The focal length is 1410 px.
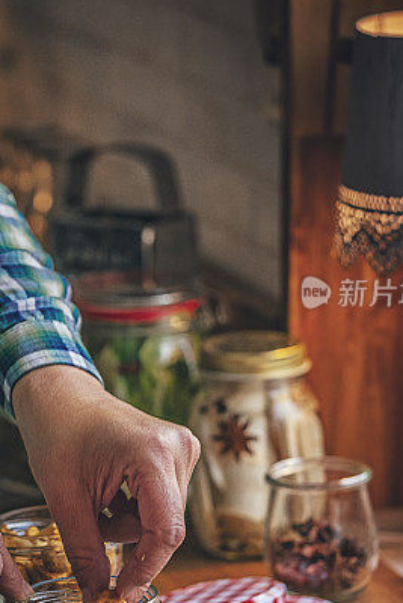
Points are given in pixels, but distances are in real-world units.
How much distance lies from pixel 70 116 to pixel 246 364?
1.00 meters

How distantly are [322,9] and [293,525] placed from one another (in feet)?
1.86

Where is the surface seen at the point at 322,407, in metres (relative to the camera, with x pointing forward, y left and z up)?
(1.65, -0.14, -0.12)

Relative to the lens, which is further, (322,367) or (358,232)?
(322,367)

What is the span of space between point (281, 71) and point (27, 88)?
37.5 inches

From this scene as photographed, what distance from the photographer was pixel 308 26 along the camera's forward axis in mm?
1555

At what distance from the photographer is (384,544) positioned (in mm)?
1607

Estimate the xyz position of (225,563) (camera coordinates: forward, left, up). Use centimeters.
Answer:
(147, -2, -27)

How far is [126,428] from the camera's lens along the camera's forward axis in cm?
111

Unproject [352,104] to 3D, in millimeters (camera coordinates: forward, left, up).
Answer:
(1382, -147, 192)

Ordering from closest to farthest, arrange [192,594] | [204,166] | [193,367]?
[192,594] < [193,367] < [204,166]

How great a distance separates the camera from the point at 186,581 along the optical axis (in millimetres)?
1412

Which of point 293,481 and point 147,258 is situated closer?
point 293,481

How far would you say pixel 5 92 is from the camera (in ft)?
8.19

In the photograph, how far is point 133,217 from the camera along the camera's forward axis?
5.80 feet

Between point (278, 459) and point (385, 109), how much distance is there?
398 millimetres

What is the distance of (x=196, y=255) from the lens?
1857 millimetres

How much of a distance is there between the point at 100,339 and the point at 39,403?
0.39 m

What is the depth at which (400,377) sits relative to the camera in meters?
1.66

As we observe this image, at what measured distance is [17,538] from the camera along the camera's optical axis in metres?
1.26

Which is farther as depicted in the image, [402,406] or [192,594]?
[402,406]

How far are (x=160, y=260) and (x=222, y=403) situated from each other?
1.09 ft

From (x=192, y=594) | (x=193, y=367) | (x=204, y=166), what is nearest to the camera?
(x=192, y=594)
